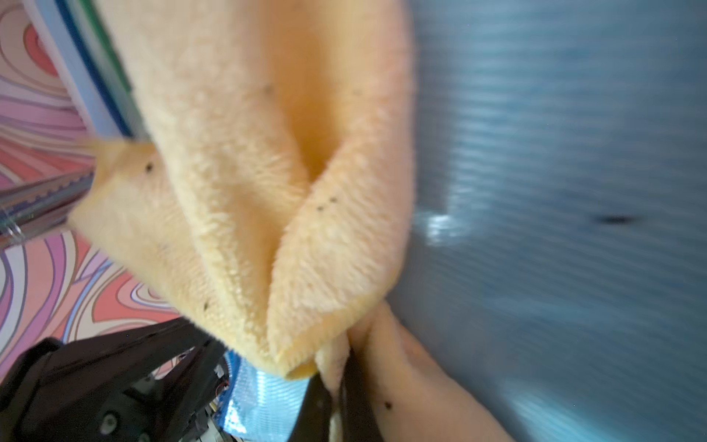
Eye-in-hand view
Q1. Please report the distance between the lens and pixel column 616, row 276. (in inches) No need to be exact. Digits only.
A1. 2

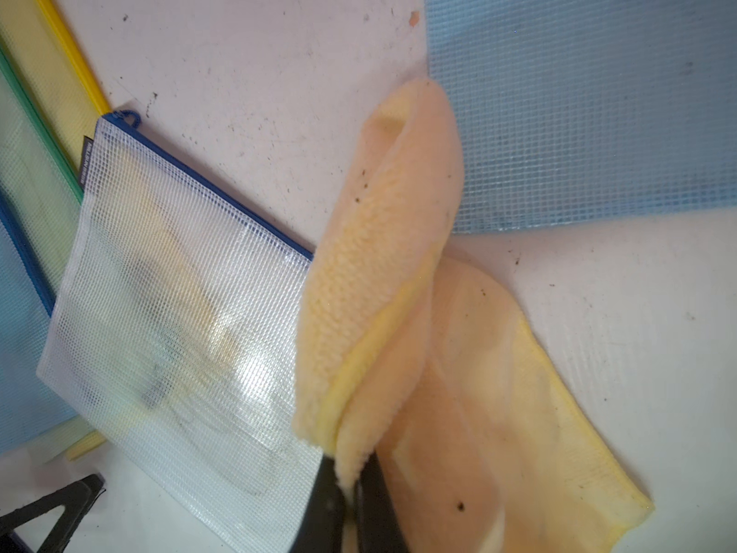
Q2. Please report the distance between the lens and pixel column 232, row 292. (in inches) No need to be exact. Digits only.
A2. 9

